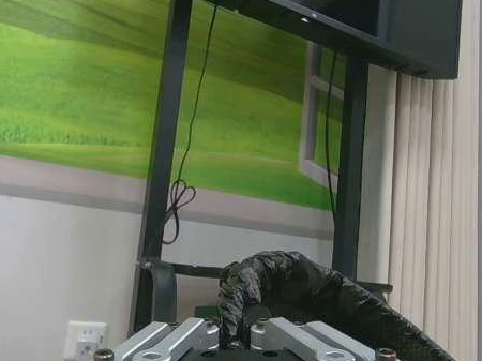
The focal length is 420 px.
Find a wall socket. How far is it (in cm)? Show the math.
Position in the image: (81, 331)
Endpoints: (65, 341), (104, 341)
Size in the image = 104 - 65 = 39 px
Actual size ≈ 8.2 cm
Depth = focal length * actual size / size in the image = 420 * 8.2 / 39 = 88.3 cm
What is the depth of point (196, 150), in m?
1.064
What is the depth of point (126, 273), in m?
0.979
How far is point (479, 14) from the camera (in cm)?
133.2
